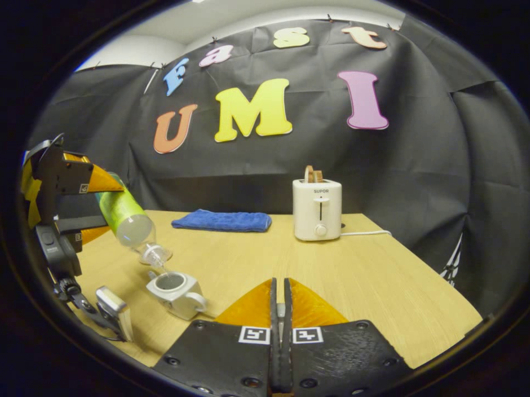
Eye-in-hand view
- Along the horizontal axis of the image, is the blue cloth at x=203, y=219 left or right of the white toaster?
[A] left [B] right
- A
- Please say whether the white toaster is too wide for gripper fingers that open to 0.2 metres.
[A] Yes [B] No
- B
